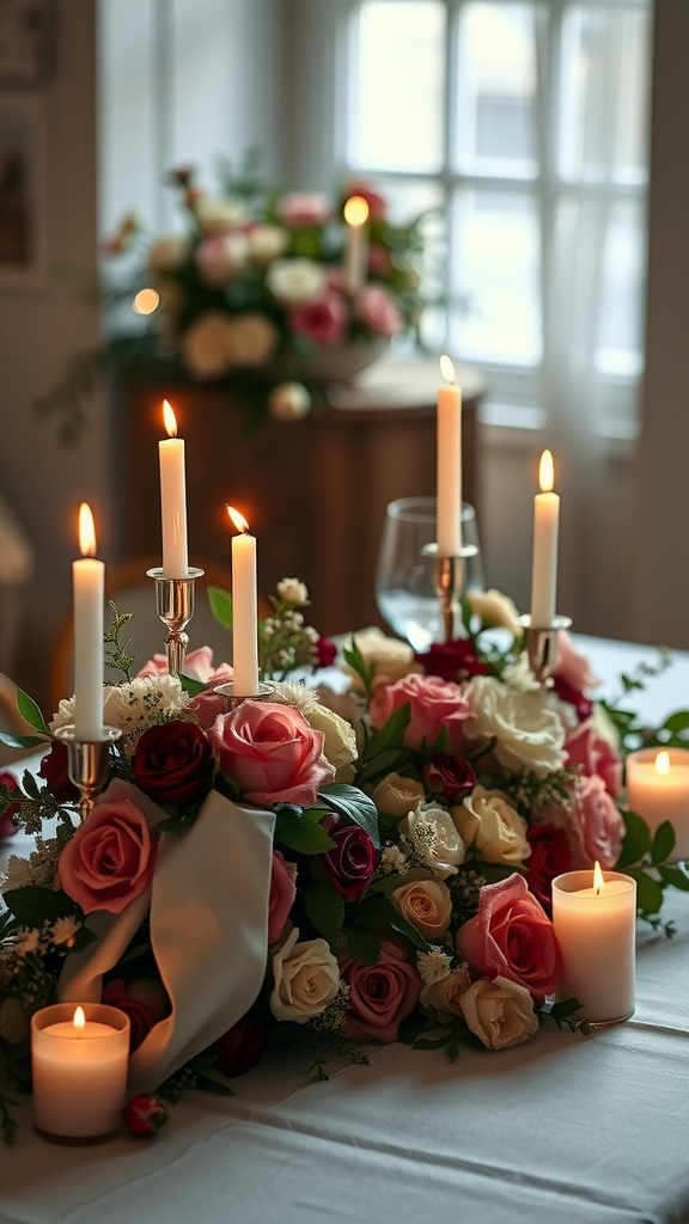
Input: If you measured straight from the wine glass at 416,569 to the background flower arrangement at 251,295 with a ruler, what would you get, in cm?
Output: Roughly 129.1 centimeters.
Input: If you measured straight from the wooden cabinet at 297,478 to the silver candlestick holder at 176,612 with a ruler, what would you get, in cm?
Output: Roughly 166.5 centimeters.
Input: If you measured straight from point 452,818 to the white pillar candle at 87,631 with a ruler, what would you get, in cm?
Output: Roughly 37.3 centimeters.
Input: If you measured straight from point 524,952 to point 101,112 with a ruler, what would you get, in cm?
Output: Roughly 222.7 centimeters.
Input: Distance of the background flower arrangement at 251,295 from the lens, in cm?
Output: Roughly 365.0 centimeters.
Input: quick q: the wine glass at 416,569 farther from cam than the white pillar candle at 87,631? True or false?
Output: True.
